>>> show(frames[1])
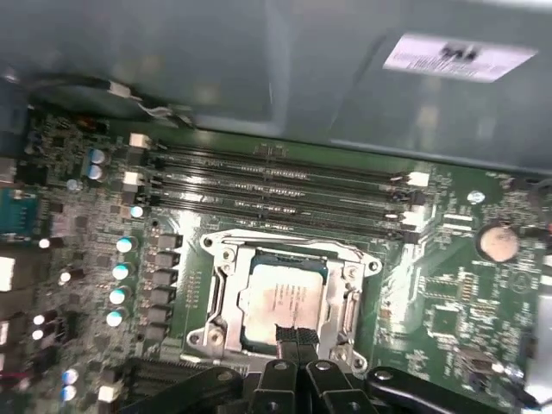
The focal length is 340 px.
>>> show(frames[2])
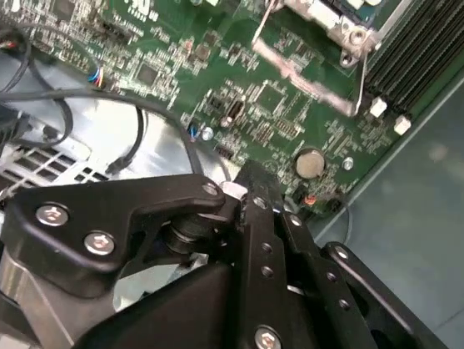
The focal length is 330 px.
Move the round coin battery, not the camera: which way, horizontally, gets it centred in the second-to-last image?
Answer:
Left.
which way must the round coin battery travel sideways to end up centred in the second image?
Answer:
Left.
